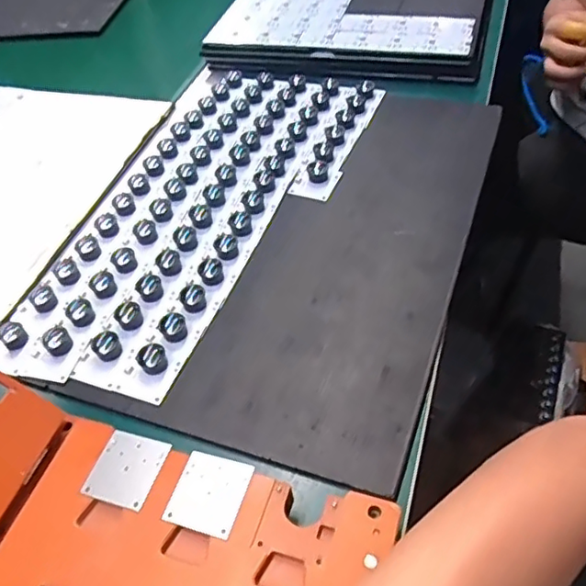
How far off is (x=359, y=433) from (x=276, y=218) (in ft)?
0.804

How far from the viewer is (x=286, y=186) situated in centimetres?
60.6

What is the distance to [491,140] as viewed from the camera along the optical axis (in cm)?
60.8

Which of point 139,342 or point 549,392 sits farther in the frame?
point 549,392

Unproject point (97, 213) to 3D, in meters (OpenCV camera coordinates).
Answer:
(-0.198, -0.081, 0.594)

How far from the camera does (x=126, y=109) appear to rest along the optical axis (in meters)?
0.742

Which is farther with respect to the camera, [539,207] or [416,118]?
[539,207]

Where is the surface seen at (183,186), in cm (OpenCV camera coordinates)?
(-11.5, -11.1, 61.0)

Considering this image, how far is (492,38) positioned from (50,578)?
2.624ft

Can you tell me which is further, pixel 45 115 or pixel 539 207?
pixel 539 207

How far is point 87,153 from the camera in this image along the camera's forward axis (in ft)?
2.276

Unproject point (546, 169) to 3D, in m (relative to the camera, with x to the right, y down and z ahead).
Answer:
(0.388, -0.189, 0.886)

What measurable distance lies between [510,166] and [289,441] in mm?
665

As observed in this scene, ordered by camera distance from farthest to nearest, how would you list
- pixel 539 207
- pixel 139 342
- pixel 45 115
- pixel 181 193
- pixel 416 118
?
1. pixel 539 207
2. pixel 45 115
3. pixel 416 118
4. pixel 181 193
5. pixel 139 342

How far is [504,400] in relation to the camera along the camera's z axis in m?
0.999

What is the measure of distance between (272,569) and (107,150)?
1.728 ft

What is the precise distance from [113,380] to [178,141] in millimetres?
323

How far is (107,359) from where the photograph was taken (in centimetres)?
47.6

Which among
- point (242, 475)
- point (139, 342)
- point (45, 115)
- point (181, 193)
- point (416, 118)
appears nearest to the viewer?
point (242, 475)

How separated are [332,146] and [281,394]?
30.0 cm

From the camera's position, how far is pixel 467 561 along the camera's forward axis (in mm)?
265

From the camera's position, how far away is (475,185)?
22.30 inches

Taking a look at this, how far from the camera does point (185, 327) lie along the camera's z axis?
19.21 inches
